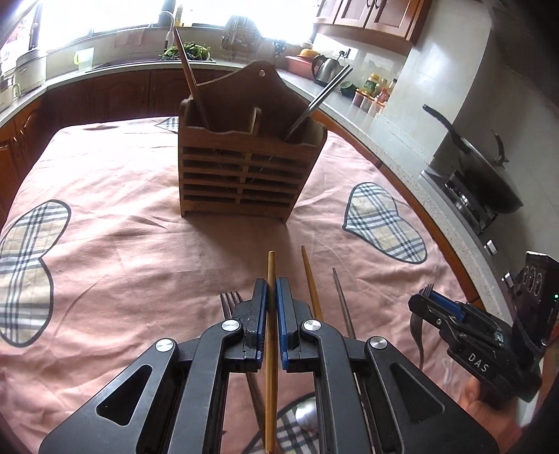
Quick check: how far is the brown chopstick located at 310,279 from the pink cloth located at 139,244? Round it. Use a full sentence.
The distance from the brown chopstick located at 310,279 to the pink cloth located at 139,244 is 19 centimetres.
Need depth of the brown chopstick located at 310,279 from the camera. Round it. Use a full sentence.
The distance from the camera to the brown chopstick located at 310,279 is 24 centimetres.
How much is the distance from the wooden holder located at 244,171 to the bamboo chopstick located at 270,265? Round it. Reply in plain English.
Straight-line distance, the wooden holder located at 244,171 to the bamboo chopstick located at 270,265: 12 centimetres.
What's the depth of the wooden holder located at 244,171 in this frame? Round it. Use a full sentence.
The wooden holder located at 244,171 has a depth from the camera of 22 centimetres.
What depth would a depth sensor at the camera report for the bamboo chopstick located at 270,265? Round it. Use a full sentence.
Seen from the camera, the bamboo chopstick located at 270,265 lies at a depth of 14 centimetres.
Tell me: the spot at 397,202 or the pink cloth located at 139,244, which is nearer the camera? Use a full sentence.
In the comparison between the spot at 397,202 and the pink cloth located at 139,244, the closer to the camera is the pink cloth located at 139,244.
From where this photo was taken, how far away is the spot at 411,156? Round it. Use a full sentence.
The depth of the spot at 411,156 is 60 centimetres.
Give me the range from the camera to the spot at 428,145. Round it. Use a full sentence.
From the lens, the spot at 428,145 is about 62 centimetres away.
